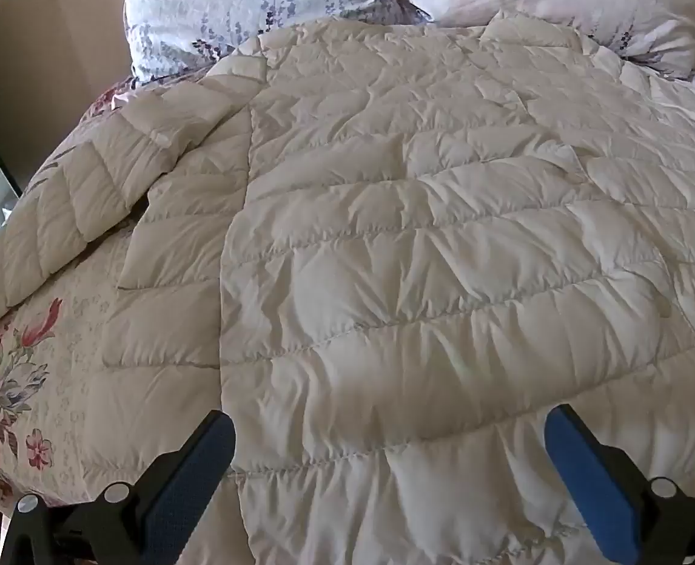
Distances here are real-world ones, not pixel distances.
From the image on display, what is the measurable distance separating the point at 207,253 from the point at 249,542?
0.131 metres

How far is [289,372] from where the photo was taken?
133mm

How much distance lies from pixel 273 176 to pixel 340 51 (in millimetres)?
205

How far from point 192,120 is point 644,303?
309 millimetres

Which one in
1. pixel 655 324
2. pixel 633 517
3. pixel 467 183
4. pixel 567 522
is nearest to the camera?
pixel 633 517

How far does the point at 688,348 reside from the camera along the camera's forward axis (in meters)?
0.105

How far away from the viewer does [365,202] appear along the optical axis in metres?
0.174

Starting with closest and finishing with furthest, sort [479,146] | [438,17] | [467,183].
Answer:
[467,183], [479,146], [438,17]

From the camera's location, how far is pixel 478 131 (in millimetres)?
205

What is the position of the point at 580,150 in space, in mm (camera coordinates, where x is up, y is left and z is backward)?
(84, -140, -186)

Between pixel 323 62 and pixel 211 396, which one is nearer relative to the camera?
pixel 211 396

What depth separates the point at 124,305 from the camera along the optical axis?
0.529 feet

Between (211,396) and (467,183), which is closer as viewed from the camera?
(211,396)

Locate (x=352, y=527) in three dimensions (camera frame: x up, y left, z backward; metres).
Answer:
(-0.076, 0.000, -0.099)

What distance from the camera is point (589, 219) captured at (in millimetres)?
149

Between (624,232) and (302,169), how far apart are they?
0.563 feet

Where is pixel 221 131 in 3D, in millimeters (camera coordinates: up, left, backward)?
(115, 98, -257)

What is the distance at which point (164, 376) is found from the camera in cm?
13.6

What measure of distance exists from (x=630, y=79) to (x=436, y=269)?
405 mm

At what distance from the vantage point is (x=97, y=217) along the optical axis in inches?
8.71

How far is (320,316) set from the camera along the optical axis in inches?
5.60

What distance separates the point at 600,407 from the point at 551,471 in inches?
1.19

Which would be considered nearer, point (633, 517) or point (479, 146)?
point (633, 517)
